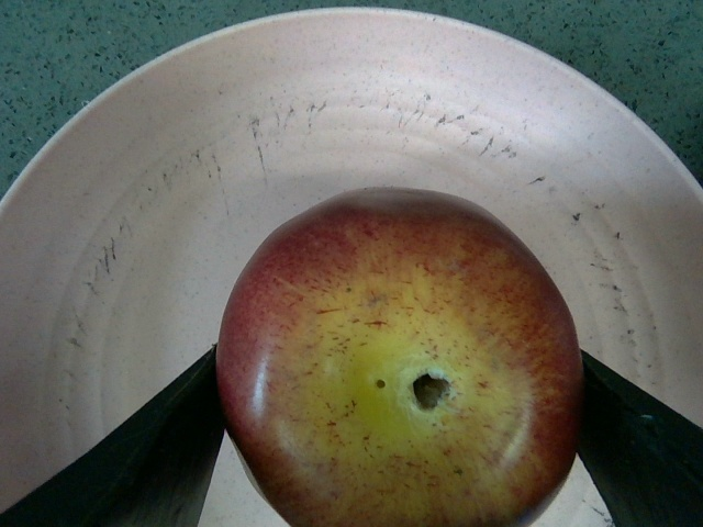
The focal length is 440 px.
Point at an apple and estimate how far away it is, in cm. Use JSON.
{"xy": [401, 373], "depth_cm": 7.2}
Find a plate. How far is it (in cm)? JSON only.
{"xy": [133, 222], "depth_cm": 14.8}
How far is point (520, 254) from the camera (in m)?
0.082
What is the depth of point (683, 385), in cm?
12.8
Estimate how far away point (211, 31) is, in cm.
18.1
